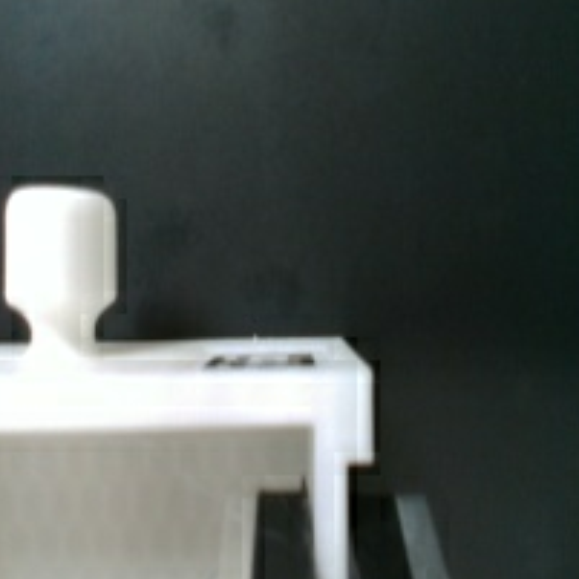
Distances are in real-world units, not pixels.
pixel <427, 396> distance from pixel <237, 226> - 5.2 centimeters
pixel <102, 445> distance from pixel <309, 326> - 5.4 centimeters
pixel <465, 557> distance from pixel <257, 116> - 7.9 centimeters
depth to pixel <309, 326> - 11.2 centimeters
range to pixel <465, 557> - 11.2 centimeters
